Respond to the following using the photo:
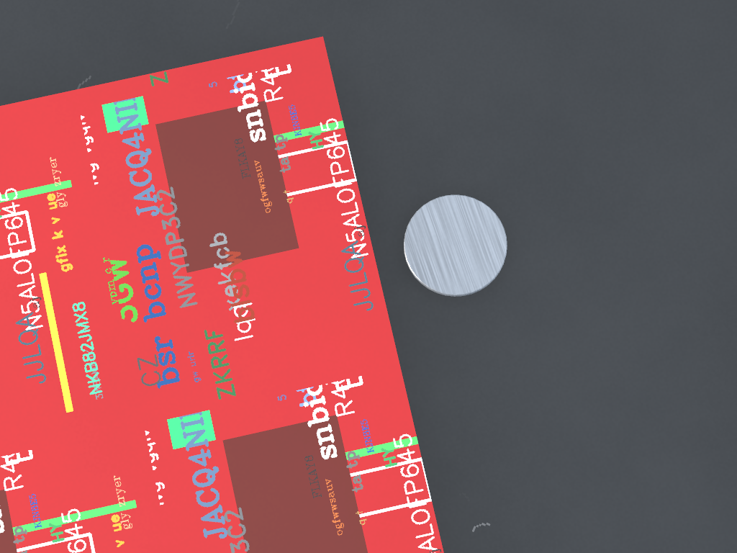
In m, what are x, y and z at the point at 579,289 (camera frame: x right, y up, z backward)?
(0.052, -0.003, -0.513)

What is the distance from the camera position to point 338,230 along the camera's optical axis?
19.61 inches

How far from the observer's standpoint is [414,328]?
1.677 ft

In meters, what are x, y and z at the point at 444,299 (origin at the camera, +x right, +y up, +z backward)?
(0.019, -0.006, -0.513)

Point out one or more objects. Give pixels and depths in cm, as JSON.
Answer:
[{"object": "coin", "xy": [455, 245], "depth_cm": 51.4}]

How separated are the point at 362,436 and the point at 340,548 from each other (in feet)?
0.087

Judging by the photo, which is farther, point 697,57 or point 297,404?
point 697,57

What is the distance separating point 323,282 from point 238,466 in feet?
0.159

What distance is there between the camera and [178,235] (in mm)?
498

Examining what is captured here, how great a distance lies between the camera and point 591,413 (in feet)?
1.662

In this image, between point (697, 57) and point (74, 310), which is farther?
point (697, 57)

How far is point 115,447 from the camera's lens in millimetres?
486

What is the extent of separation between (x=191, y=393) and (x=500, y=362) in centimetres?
7.7

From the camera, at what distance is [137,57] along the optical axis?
20.74 inches

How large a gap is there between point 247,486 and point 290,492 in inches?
0.40

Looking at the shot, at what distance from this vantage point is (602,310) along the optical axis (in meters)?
0.512

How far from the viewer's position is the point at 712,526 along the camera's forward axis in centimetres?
50.0
